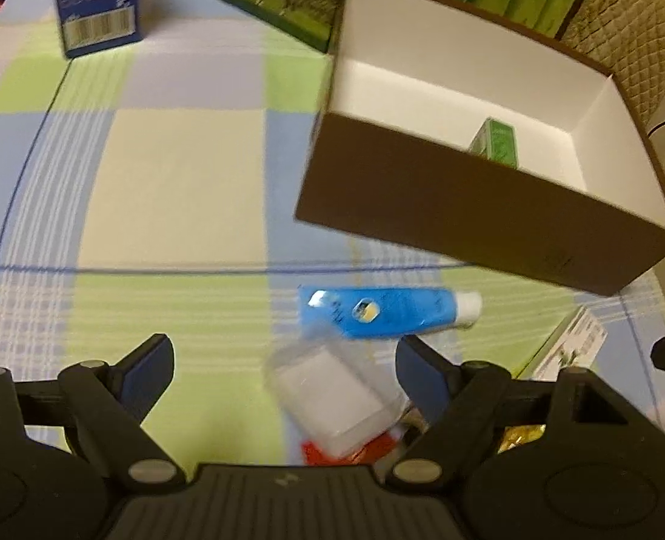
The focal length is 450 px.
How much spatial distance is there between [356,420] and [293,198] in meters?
0.19

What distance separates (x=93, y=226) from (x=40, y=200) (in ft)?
0.19

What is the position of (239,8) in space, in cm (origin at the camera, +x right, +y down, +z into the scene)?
(-11.3, -33.1, 49.6)

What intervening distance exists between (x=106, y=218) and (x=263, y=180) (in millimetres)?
136

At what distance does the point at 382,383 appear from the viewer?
31.6 cm

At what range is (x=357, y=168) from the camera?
0.30 meters

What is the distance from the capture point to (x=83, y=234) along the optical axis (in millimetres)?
314

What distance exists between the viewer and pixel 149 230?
0.33 m

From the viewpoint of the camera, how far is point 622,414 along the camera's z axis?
0.07m

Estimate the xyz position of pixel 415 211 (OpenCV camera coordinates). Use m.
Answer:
(0.063, -0.043, 0.336)

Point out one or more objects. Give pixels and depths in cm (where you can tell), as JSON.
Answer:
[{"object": "blue tube", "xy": [389, 312], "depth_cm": 33.8}, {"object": "small green carton", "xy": [497, 143], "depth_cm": 39.1}, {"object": "brown box", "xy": [479, 218], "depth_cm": 33.4}, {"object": "clear plastic case", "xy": [333, 397]}]

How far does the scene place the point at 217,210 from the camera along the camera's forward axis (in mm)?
354

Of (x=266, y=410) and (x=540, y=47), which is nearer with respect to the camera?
(x=266, y=410)

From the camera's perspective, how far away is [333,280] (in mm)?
350

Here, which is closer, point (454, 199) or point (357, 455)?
point (357, 455)

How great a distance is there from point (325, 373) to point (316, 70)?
33.3cm

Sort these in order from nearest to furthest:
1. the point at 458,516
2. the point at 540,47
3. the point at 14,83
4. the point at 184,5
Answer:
the point at 458,516 < the point at 14,83 < the point at 540,47 < the point at 184,5

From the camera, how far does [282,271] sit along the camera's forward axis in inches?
13.54
